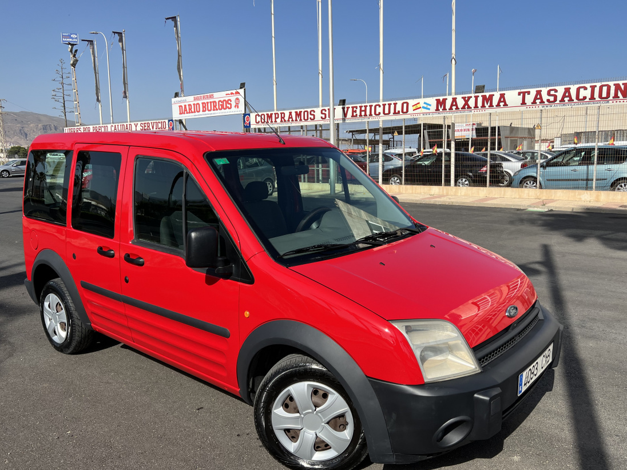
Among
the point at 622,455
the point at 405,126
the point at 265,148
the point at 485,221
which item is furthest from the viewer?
the point at 405,126

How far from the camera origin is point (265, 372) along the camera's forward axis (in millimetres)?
3024

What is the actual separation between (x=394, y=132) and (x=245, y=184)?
62.2ft

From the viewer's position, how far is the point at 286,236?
10.2ft

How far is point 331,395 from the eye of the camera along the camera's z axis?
8.60ft

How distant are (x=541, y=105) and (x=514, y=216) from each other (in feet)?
19.9

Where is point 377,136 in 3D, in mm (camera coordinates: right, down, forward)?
(2647, -4096, 21506)

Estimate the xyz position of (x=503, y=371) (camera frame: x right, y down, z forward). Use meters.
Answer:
(0.92, 0.67, 2.53)

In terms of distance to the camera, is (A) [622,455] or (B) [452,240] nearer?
(A) [622,455]

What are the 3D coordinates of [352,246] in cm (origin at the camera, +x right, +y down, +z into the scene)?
(24, 7, 317)

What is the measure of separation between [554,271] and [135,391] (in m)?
5.62

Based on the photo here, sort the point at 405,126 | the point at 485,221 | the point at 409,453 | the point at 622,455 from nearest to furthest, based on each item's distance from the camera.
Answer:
the point at 409,453 → the point at 622,455 → the point at 485,221 → the point at 405,126

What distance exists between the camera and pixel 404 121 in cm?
2082

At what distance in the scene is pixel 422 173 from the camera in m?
20.6

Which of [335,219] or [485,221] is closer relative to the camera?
[335,219]

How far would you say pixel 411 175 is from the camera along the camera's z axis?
21.1m

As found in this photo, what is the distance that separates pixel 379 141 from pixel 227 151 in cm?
1839

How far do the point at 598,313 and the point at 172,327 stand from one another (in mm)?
4251

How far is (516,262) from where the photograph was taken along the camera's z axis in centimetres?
758

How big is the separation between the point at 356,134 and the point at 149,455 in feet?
64.9

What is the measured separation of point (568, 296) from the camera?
586 centimetres

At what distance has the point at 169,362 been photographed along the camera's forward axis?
3.59m
